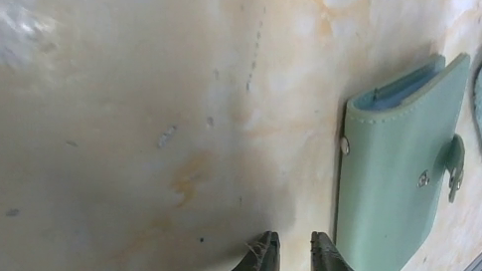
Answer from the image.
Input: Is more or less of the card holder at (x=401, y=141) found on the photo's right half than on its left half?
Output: More
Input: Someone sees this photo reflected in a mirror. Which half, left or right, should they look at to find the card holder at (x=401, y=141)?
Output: Left
